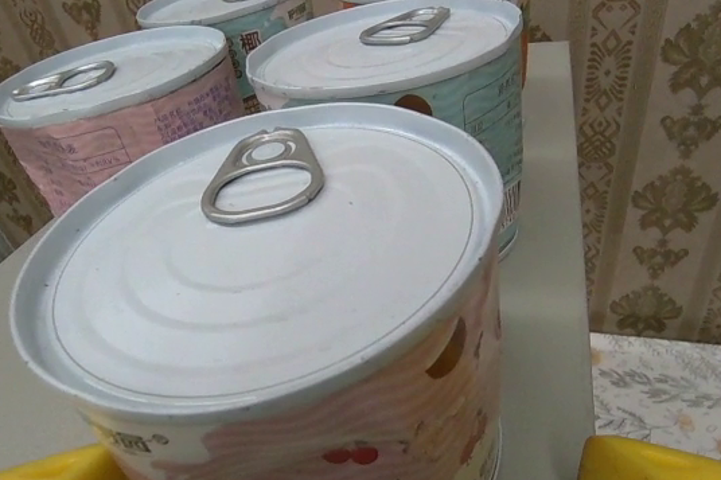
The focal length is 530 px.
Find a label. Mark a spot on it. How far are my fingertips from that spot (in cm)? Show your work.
Where the fingertips would meet: pixel (357, 465), depth ≈ 9.3 cm
Label: pixel (67, 157), depth ≈ 14.5 cm
Forward = object depth − fingertip depth = 14.5 − 9.3 = 5.2 cm
Right of the fingertips ≈ -8.0 cm
Down from the fingertips ≈ -6.6 cm
Straight-line distance = √(forward² + right² + down²) = √(5.2² + (-8.0)² + (-6.6)²) = 11.6 cm
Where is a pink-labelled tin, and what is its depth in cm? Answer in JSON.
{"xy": [264, 309], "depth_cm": 6.5}
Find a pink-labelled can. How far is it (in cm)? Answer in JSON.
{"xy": [102, 104], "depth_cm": 13.7}
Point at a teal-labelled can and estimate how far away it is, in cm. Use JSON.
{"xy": [253, 4], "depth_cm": 19.8}
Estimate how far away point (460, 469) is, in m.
0.08
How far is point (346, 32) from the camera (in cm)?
15.9
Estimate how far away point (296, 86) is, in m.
0.12
